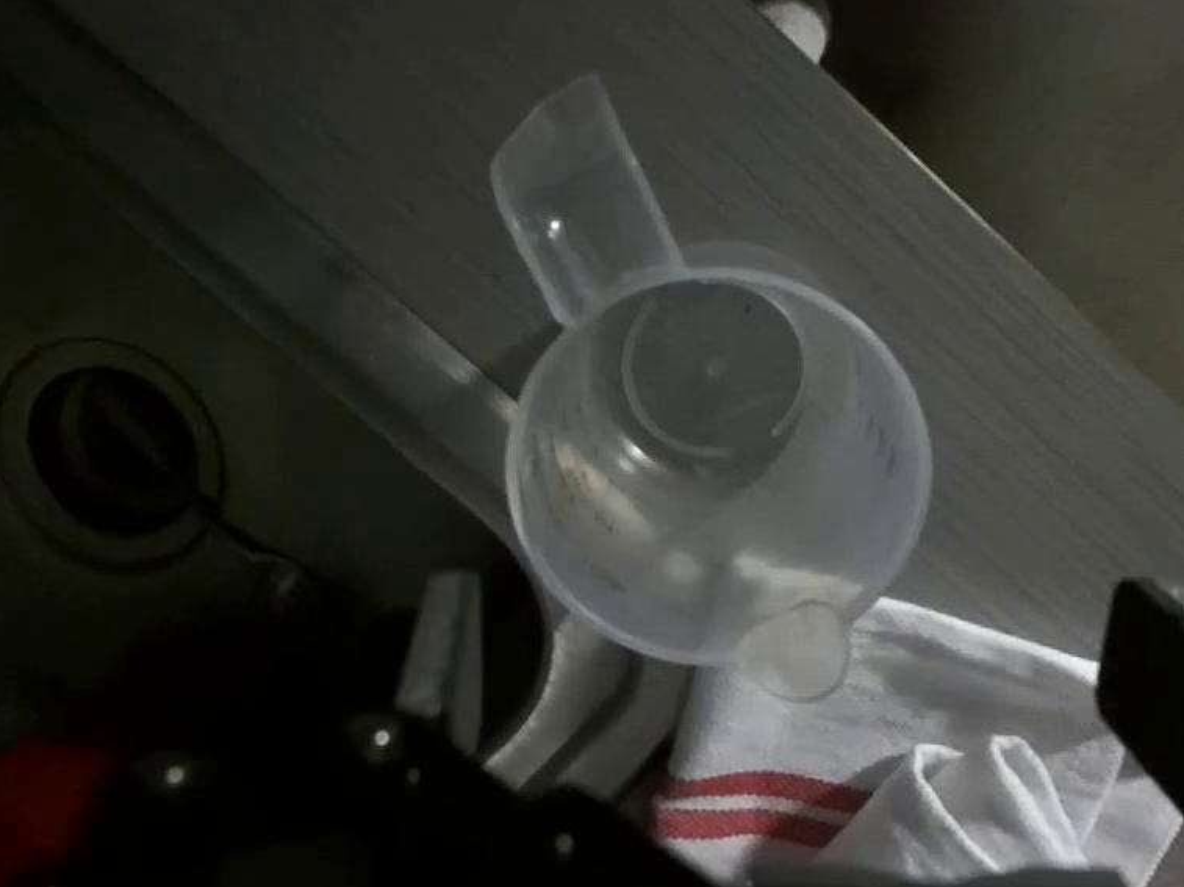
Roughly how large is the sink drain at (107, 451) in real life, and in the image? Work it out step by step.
Actual size ≈ 11.3 cm
Edge pixels: (54, 345), (162, 560)
Apparent size = √((162 - 54)² + (560 - 345)²) = 241 px
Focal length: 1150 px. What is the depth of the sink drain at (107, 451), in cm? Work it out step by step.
Depth = focal length · actual size / apparent size = 1150 · 11.3 / 241 = 53.9 cm
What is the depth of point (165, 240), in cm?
31.8
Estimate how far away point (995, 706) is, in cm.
31.6
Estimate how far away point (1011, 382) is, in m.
0.294
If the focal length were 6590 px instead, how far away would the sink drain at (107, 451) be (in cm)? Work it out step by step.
Depth = focal length · actual size / apparent size = 6590 · 11.3 / 241 = 309.0 cm
